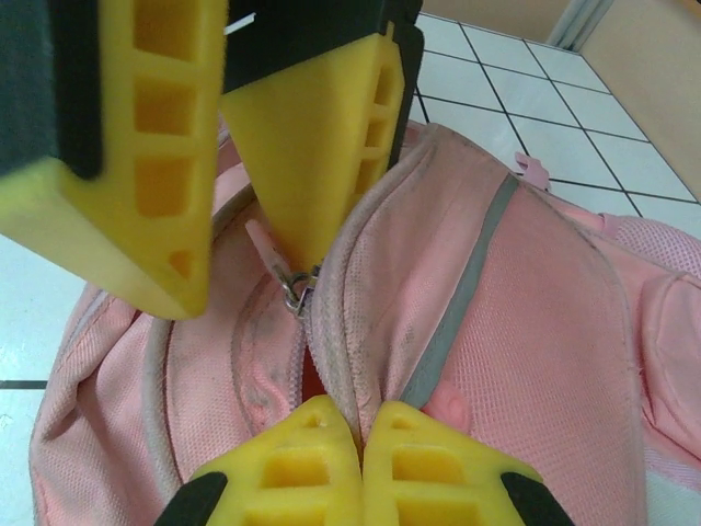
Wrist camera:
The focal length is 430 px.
Input: If you measured straight from pixel [421, 237] to pixel [295, 231] with a ruler, what would you get, in centimetres? A rough figure will do.
Output: 4 centimeters
Input: Guess how far the grey reflective strip at [466, 285] is from the lens. (in centimetres) A rough figure will do.
Output: 15 centimeters
Input: Camera-to-pixel [168, 218] range, in centimetres? A rough figure will do.
Output: 7 centimeters
Input: The grey reflective strip at [466, 285] and pixel [320, 410]: distance, in centimetres? A rough figure will do.
Output: 8 centimeters
Input: Camera-to-pixel [320, 410] range, in centimetres? A rough figure will do.
Output: 9 centimeters
